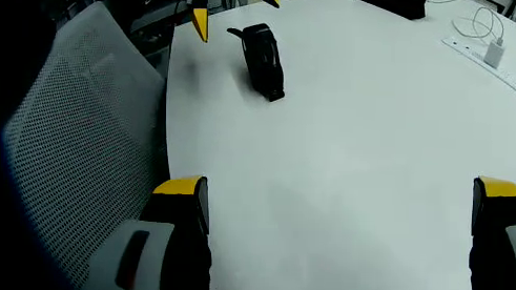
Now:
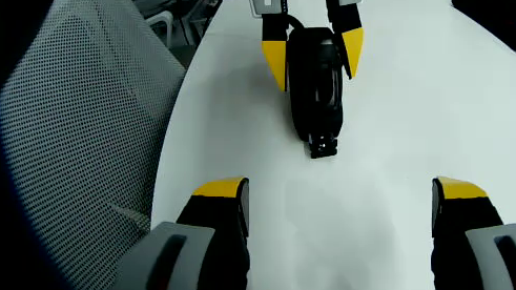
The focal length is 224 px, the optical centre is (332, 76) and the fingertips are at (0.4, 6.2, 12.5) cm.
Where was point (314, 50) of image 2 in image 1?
[258, 36]
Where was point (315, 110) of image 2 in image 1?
[266, 70]
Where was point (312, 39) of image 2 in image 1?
[253, 31]
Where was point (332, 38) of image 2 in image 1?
[267, 27]
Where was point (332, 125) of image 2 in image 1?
[278, 77]
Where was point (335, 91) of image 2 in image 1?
[275, 55]
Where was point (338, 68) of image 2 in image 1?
[274, 43]
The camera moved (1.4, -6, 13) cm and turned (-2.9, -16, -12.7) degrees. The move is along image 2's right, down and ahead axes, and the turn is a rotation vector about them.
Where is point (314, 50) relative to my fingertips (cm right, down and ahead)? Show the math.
Match in image 1: (258, 36)
Lens distortion: too large to triangulate
Depth ≈ 17.2 cm
Right of the camera = (x - centre x) * depth / focal length = (314 - 332) * 17.2 / 224 = -1.4 cm
Down from the camera = (y - centre y) * depth / focal length = (50 - 76) * 17.2 / 224 = -2.0 cm
From the fingertips = (right, down, depth) - fingertips = (-1.4, -2.0, 17.2) - (0.4, 6.2, 12.5) = (-1.8, -8.2, 4.7) cm
Would closing now pinch that exact spot? no
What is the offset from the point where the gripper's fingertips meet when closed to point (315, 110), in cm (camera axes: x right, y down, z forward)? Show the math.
Match in image 1: (266, 70)
Lens distortion: small
Corrected for the turn = (266, 70) rotated by (2.9, 16, 12.7) degrees = (334, 52)
Disparity in y = 52 - 110 = -58 px
Pixels from centre = 52 - 76 = -24 px
Depth = (focal length * move down - pixels from centre * move ahead) / disparity = (224 * (-6) - (-24) * 13) / (-58) = (-1344 - (-312)) / (-58) = -1032 / (-58) = 17.8 cm
Right of the camera = (x - centre x) * depth / focal length = (315 - 332) * 17.8 / 224 = -1.4 cm
Down from the camera = (y - centre y) * depth / focal length = (110 - 76) * 17.8 / 224 = 2.7 cm
From the fingertips = (right, down, depth) - fingertips = (-1.4, 2.7, 17.8) - (0.4, 6.2, 12.5) = (-1.8, -3.5, 5.3) cm
Would closing now pinch that exact spot? no
